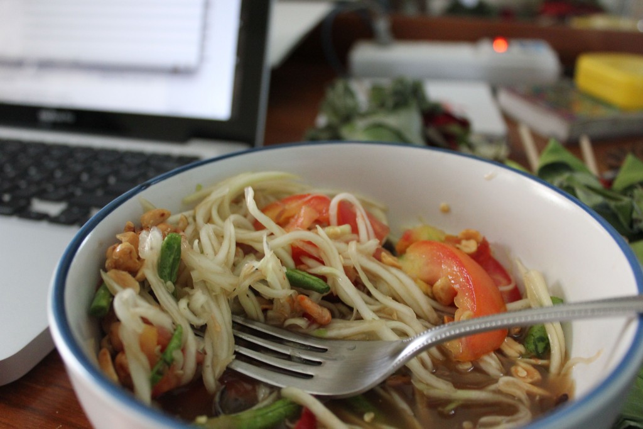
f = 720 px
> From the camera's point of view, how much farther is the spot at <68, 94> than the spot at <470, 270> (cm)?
approximately 14.3 cm
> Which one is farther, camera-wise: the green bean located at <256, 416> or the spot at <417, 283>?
the spot at <417, 283>
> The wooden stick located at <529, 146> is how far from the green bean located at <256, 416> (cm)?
approximately 28.1 cm
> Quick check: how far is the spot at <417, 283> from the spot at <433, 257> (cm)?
approximately 1.2 cm
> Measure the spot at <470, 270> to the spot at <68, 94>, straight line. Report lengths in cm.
approximately 26.7 cm
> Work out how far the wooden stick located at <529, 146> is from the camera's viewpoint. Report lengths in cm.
approximately 45.1 cm
